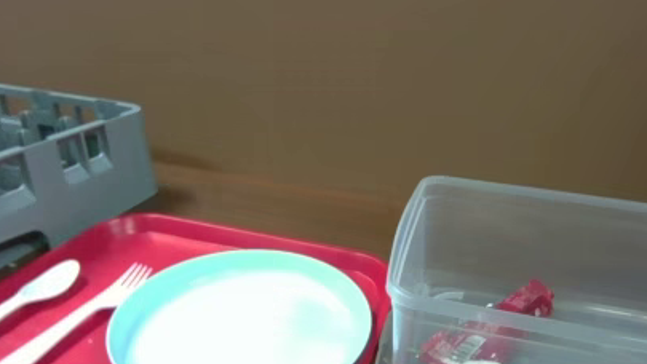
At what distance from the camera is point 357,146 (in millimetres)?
634

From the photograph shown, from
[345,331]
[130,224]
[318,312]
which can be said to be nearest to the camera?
[345,331]

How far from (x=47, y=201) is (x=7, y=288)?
9.3 centimetres

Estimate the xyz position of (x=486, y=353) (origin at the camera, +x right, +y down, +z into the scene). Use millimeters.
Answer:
(87, 92, 266)

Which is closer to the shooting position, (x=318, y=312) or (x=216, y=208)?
(x=318, y=312)

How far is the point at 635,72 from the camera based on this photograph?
0.503m

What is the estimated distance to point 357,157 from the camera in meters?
0.639

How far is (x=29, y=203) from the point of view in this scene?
474mm

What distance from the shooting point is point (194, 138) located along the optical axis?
70.7 cm

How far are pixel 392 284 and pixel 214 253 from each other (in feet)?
0.729

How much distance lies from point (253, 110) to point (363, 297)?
0.338 metres

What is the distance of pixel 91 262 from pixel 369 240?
261 mm

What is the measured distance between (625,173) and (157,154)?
590mm

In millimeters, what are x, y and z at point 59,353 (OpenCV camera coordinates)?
(-181, 119, 368)

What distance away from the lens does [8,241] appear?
0.467 meters

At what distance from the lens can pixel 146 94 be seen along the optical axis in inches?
27.79

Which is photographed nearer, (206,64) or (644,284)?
(644,284)

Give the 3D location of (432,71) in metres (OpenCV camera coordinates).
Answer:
(0.121, -0.122, 0.572)

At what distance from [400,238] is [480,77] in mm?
306

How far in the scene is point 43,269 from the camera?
45.2 centimetres

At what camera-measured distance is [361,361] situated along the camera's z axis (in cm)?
35.1

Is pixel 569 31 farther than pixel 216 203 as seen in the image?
No

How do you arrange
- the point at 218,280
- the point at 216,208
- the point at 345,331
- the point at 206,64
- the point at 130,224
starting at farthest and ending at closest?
the point at 206,64
the point at 216,208
the point at 130,224
the point at 218,280
the point at 345,331
